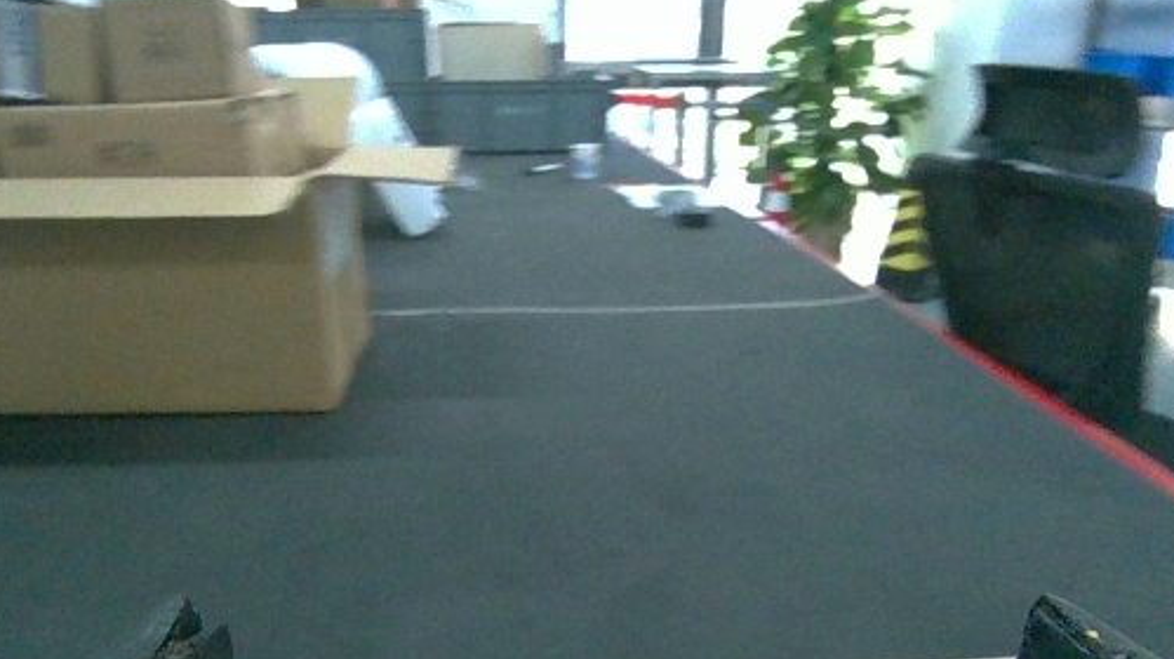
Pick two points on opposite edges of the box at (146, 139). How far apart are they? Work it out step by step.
True span: about 6.6 cm
Edge pixels: (145, 105), (149, 175)
Span in the image = sqrt((149 - 145)^2 + (175 - 105)^2) = 70 px
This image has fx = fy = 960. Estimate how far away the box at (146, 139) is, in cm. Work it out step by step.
Depth = focal length * true span / span in the image = 960 * 6.6 / 70 = 90.5 cm
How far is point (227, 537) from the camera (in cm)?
77.7
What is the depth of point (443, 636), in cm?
65.1
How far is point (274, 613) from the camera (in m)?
0.679
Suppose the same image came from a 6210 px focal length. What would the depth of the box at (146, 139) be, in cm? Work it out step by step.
Depth = focal length * true span / span in the image = 6210 * 6.6 / 70 = 585.5 cm
